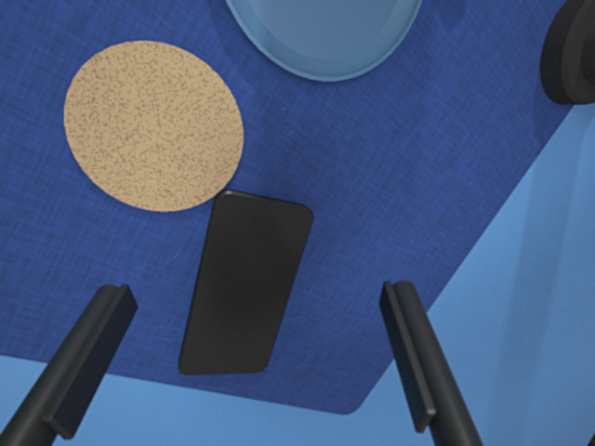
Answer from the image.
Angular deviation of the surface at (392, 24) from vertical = 64°
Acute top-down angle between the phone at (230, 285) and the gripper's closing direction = 73°
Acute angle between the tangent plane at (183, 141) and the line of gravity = 90°
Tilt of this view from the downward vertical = 28°
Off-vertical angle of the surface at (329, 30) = 90°
